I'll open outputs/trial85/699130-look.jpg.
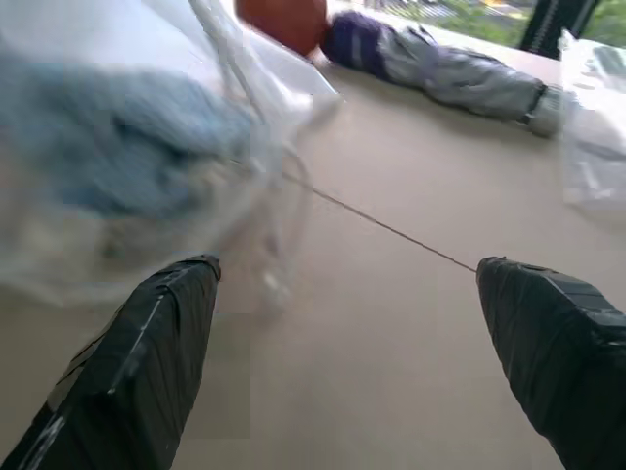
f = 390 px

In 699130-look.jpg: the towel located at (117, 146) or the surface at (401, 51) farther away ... the surface at (401, 51)
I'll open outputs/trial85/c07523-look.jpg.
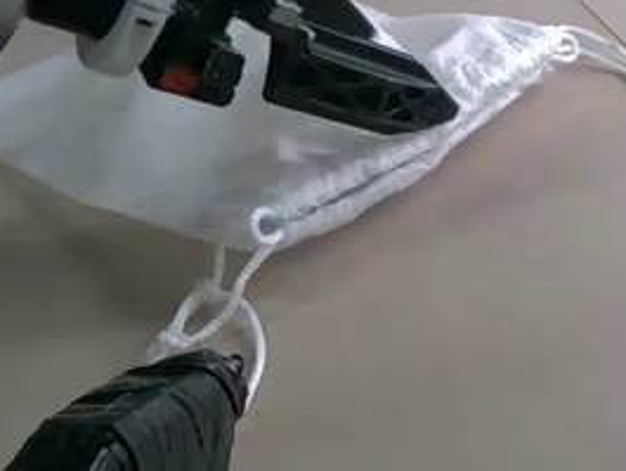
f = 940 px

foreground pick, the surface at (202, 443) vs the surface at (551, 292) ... the surface at (202, 443)
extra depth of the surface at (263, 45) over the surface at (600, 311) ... 85 mm
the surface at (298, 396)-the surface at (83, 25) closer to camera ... the surface at (298, 396)
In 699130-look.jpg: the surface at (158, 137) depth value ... 172 mm
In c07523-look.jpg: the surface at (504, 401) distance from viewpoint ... 238 mm
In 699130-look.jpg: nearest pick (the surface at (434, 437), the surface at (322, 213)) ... the surface at (434, 437)
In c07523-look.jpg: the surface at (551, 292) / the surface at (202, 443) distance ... 196 mm
